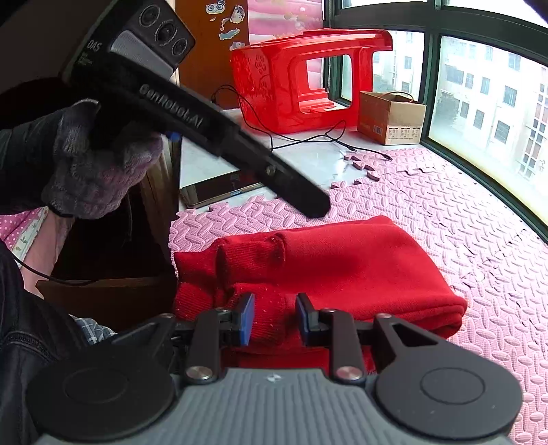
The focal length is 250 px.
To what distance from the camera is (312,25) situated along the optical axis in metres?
0.895

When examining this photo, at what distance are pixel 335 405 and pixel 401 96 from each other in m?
0.940

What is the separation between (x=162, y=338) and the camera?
0.070 meters

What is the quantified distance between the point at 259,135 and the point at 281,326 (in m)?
0.658

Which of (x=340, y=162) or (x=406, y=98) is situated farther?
(x=406, y=98)

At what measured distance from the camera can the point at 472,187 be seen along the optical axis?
476mm

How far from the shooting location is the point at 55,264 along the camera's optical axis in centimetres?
81.0

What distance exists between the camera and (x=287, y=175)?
0.482 ft

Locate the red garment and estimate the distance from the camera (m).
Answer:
[359,267], 0.198 m

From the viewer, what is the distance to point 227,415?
41 millimetres

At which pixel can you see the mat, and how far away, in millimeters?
(445, 192), 452 millimeters

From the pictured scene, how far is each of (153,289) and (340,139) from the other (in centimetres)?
62.2

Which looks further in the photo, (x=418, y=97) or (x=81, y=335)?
(x=418, y=97)

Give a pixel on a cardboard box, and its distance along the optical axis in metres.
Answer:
(390, 116), 0.611 metres

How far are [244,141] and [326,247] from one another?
100 mm

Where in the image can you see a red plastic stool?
(308,75)

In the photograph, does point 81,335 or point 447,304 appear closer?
point 447,304

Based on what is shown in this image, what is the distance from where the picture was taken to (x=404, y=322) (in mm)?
80

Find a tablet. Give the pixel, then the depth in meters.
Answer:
[219,192], 0.448 meters

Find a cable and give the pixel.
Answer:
(308, 140)

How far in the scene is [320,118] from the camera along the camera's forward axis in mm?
719

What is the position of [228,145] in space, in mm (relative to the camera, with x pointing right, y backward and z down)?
(-23, -124, -47)

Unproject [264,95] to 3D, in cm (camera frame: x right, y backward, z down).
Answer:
(-2.7, -65.4, -40.9)
